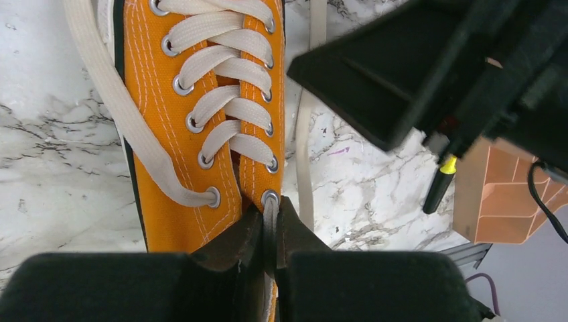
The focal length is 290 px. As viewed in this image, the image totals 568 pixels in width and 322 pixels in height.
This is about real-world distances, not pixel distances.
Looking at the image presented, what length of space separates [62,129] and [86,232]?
0.07 metres

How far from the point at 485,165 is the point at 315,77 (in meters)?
0.33

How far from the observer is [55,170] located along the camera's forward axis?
0.17 m

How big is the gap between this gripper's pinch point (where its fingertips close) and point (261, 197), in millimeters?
27

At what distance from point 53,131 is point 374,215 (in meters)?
0.33

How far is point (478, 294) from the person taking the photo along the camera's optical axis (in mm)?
719

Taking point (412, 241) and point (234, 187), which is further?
point (412, 241)

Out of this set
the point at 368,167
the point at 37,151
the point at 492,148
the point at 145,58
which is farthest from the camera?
the point at 492,148

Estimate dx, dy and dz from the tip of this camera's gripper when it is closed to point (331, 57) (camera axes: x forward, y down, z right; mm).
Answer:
(2, -75, 31)

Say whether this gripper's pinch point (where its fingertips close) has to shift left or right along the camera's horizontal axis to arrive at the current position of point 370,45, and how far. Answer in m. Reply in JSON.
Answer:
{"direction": "right", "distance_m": 0.047}

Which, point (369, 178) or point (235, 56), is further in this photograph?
point (369, 178)

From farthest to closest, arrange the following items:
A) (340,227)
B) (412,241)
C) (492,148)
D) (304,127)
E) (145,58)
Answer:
(412,241)
(492,148)
(340,227)
(304,127)
(145,58)

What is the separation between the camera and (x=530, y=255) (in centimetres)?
63.6

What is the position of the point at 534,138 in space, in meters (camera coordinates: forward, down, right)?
(0.119, -0.011, 0.103)

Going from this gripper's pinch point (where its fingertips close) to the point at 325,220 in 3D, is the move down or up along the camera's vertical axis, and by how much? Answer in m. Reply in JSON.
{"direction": "down", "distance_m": 0.043}

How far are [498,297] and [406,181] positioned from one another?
0.56m

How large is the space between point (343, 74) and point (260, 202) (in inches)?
3.04

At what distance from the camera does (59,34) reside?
0.459 feet

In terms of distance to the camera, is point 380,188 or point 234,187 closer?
point 234,187

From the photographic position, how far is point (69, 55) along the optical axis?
146 mm

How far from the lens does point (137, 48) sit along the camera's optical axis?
4.65 inches

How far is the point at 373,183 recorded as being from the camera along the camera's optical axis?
33.6cm

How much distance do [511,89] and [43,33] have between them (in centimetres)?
20.6

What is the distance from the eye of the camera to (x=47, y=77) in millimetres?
145

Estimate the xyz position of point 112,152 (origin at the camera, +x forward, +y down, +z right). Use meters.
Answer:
(0.177, -0.007, -0.107)

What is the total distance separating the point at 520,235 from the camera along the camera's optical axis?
48.0cm

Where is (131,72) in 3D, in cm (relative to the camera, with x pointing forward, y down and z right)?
(12.0, -3.8, -6.5)
